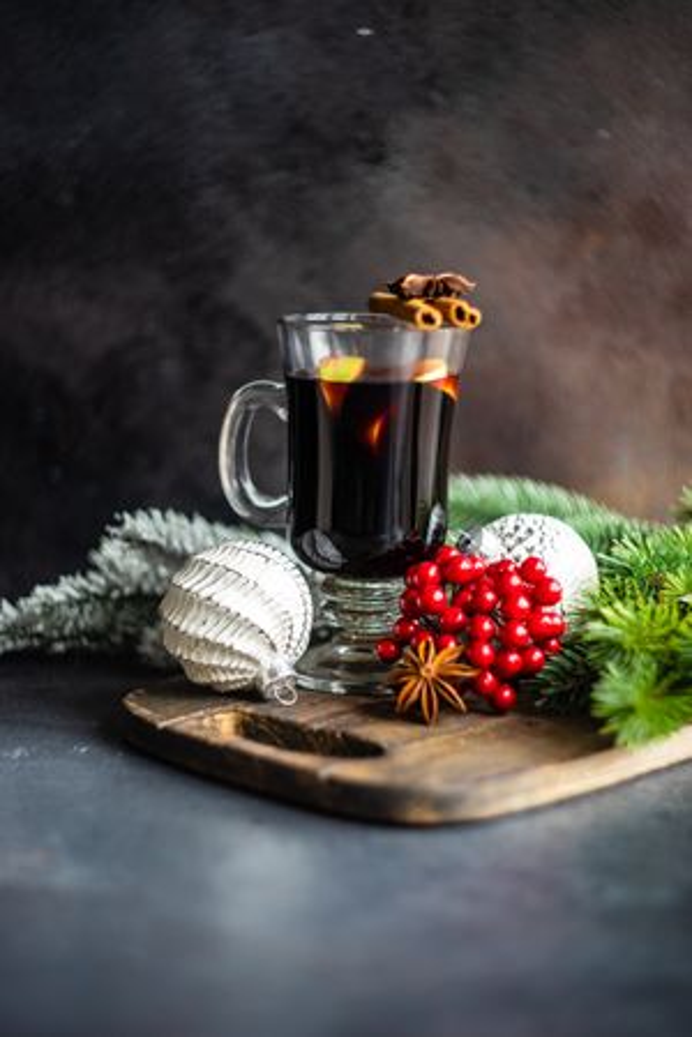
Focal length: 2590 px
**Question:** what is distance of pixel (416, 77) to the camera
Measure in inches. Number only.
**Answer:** 49.2

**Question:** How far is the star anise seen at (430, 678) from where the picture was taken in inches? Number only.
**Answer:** 38.6

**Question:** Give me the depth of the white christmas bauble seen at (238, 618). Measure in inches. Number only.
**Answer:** 39.7

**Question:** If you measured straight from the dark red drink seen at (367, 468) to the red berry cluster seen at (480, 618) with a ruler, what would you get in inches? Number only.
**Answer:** 3.2

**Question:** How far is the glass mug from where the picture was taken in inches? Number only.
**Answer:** 40.4

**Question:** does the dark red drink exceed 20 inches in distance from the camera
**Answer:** Yes

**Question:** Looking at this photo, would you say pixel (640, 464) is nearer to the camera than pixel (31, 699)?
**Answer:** No

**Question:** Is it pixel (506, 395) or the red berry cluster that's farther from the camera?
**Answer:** pixel (506, 395)

